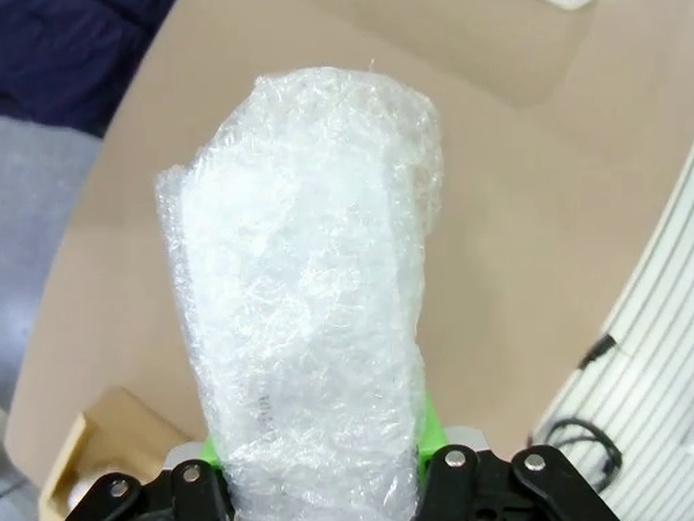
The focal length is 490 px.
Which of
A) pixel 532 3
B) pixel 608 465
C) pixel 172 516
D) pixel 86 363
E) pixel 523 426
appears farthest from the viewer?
pixel 608 465

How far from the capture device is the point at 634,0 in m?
0.44

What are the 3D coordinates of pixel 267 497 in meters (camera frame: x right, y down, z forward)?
(-0.019, 0.057, 0.109)

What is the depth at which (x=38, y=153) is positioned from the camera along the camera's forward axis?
1.53m

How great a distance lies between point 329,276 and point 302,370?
0.071 ft

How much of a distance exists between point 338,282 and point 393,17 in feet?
1.50

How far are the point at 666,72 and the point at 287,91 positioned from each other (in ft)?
1.75

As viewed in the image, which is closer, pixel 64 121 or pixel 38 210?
pixel 64 121

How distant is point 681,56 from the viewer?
0.44 metres

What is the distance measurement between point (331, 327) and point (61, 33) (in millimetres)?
569

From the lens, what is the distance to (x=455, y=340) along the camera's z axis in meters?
0.51

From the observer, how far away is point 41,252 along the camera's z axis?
1572mm

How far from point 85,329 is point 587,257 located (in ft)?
1.96

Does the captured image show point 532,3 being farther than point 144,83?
No

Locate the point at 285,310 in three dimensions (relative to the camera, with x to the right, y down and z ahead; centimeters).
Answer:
(-1.3, 1.1, 10.3)

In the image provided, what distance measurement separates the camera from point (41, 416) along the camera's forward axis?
58.7cm

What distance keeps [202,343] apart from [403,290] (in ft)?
0.15

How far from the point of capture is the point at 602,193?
1.558 feet

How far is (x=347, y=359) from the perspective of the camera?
0.11m

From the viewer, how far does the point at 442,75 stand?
1.574 ft

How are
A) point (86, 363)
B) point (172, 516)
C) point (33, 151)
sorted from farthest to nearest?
point (33, 151) → point (86, 363) → point (172, 516)

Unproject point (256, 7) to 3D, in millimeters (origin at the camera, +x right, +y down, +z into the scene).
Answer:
(-97, -280, 491)

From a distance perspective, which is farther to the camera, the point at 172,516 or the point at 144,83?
the point at 144,83
